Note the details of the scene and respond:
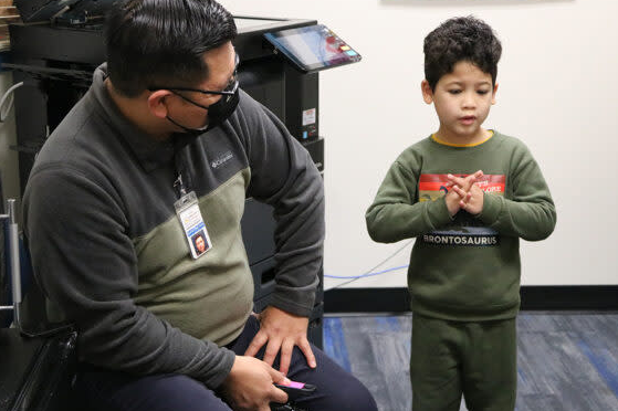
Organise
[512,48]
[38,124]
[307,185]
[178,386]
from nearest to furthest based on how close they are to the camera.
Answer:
[178,386]
[307,185]
[38,124]
[512,48]

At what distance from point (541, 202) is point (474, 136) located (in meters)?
0.19

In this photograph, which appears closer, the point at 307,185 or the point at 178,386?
the point at 178,386

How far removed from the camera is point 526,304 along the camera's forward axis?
9.88 ft

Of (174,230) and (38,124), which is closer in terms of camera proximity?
(174,230)

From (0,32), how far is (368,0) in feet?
3.75

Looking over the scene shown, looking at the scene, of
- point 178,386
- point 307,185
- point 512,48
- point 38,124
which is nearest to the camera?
point 178,386

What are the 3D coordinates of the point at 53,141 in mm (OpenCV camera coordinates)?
(-402, -100, 1336)

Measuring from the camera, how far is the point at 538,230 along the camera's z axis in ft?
5.71

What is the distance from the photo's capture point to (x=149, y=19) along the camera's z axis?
1310 millimetres

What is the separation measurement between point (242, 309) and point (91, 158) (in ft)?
1.34

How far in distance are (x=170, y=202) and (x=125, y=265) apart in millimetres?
138

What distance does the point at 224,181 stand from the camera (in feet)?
5.02

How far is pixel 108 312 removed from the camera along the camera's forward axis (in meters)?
1.32

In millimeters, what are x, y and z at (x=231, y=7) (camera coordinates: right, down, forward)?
(-243, -624, 2669)

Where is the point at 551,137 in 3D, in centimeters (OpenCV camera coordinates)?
(81, -23, 284)

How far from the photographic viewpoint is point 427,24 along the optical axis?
8.93 ft

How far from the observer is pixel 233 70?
1.42 meters

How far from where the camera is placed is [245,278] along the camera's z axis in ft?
5.11

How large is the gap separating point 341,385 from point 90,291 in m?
0.49

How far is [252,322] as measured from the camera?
65.3 inches

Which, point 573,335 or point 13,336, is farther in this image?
point 573,335

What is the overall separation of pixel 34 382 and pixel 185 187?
408 mm
